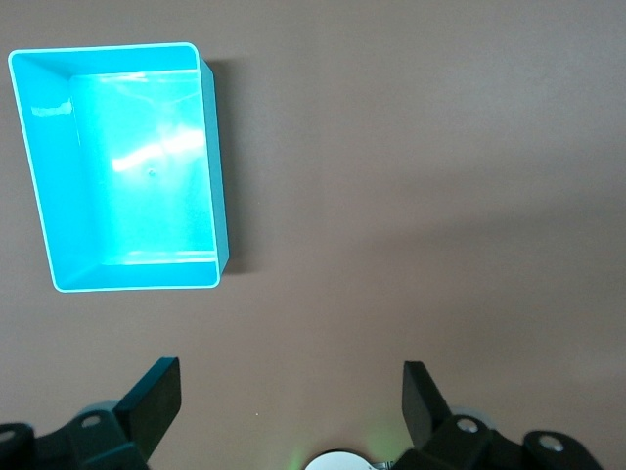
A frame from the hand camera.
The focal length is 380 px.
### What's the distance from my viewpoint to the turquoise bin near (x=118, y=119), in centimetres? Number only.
58.5

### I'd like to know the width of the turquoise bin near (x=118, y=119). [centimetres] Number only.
24.9

